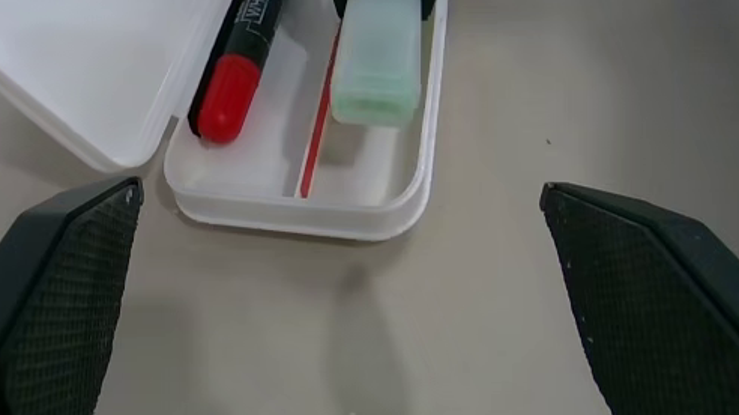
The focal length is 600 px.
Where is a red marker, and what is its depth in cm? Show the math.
Location: (245, 38)
Edge pixels: (234, 25), (272, 38)
Size in pixels = √((272 - 234)² + (38 - 25)²) = 40 px
Actual size ≈ 1.6 cm
Distance from the camera = focal length · actual size / size in pixels = 600 · 1.6 / 40 = 24.0 cm
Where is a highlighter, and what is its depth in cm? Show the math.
Location: (377, 44)
Edge pixels: (342, 24), (421, 30)
Size in pixels = √((421 - 342)² + (30 - 24)²) = 79 px
Actual size ≈ 2.6 cm
Distance from the camera = focal length · actual size / size in pixels = 600 · 2.6 / 79 = 19.7 cm
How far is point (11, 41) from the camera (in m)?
0.178
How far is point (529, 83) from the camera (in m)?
0.212
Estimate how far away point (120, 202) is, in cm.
9.1
